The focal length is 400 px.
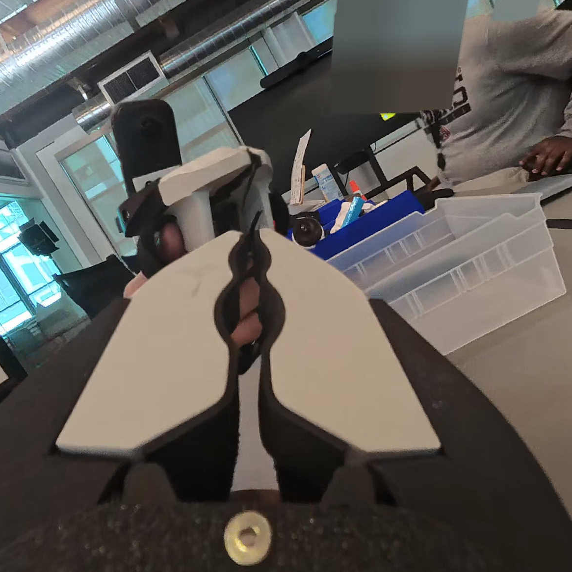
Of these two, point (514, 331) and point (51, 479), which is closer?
point (51, 479)

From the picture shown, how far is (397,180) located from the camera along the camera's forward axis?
12.880 feet

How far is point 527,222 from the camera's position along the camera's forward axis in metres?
0.378

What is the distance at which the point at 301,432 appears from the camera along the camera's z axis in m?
0.069

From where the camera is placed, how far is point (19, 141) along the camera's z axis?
14.433ft

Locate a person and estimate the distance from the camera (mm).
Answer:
(537, 89), 941 mm

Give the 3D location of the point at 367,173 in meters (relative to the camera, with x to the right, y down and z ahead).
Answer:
(0.860, -1.256, 4.387)

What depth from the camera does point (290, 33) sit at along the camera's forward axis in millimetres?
4677

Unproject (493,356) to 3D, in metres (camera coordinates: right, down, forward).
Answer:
(0.182, 0.061, 0.376)

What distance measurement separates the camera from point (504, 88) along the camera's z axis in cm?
94.7

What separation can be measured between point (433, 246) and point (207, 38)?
461.7 centimetres

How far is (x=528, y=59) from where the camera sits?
91.1 centimetres

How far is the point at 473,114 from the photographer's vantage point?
1.073 meters

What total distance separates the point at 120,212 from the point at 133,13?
11.825ft

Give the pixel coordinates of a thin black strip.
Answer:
(255,221)

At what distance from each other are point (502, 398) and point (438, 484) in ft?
0.987

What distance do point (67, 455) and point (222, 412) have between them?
0.025 metres

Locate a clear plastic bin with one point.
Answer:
(470, 252)
